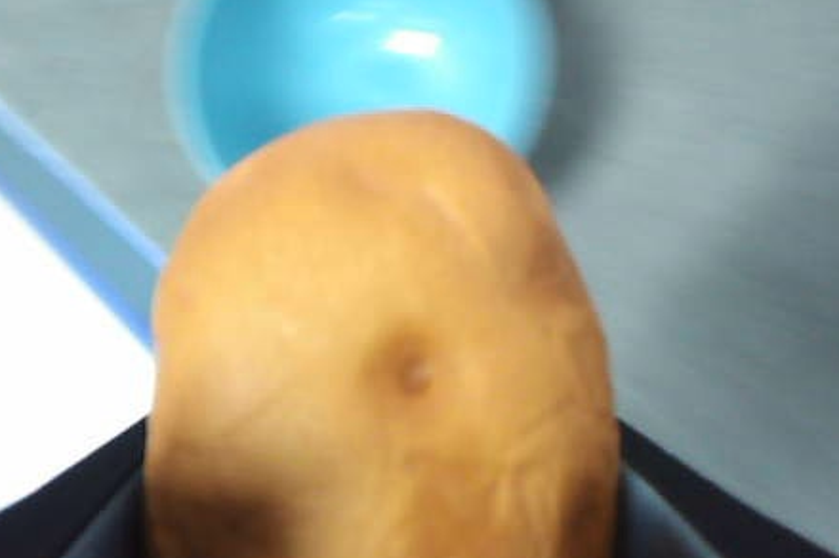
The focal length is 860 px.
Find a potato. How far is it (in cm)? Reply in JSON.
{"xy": [378, 425], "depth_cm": 8.5}
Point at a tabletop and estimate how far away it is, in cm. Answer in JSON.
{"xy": [775, 80], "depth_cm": 30.9}
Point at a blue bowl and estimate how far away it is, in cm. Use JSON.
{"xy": [359, 23], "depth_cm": 33.0}
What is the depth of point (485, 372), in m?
0.089
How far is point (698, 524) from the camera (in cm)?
9.2
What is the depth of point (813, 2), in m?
0.310
